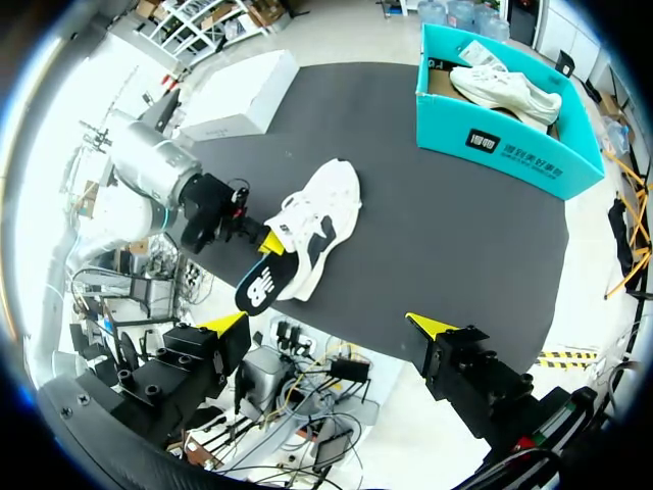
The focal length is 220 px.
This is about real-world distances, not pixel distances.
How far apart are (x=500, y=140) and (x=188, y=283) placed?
6.882ft

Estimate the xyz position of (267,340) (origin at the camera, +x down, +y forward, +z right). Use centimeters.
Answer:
(58.6, 114.6, -35.6)

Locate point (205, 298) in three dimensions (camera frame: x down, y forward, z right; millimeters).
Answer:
(471, 1523, -1004)

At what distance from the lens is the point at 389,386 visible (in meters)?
0.91

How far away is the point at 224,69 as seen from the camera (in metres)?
0.56

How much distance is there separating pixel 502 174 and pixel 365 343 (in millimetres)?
443

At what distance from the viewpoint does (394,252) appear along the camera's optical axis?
38.2cm

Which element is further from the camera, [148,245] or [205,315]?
[148,245]

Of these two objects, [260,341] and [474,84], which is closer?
[474,84]

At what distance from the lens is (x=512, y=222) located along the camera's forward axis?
0.31m

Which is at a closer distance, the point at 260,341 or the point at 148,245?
the point at 260,341

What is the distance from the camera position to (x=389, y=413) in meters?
0.95

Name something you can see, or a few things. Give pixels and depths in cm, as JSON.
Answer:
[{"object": "shoe", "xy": [324, 204], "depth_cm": 35.7}]

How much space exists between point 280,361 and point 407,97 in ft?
4.14

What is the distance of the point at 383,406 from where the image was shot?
0.96 metres

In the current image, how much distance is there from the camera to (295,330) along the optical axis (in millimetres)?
1076

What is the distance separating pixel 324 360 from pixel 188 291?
4.455 feet

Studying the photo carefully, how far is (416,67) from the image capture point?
41.5 centimetres
